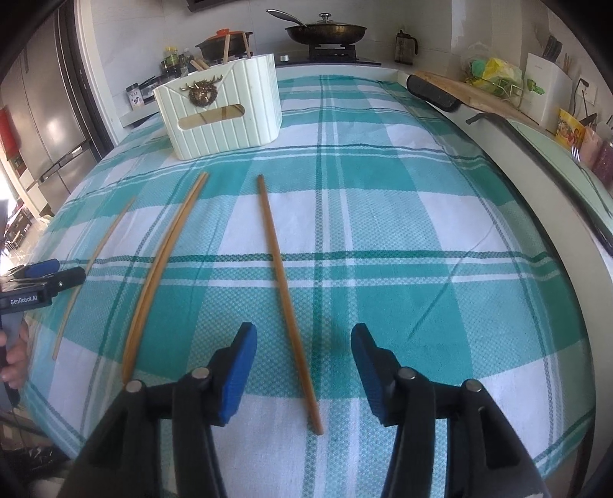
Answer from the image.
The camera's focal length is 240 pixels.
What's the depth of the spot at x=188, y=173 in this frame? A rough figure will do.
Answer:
27cm
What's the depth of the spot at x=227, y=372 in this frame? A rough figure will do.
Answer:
8cm
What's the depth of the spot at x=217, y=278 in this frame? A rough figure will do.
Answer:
16cm
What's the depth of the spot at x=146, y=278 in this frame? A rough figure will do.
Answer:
17cm
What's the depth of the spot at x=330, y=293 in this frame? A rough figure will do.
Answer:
15cm
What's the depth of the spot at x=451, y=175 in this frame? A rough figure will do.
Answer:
22cm
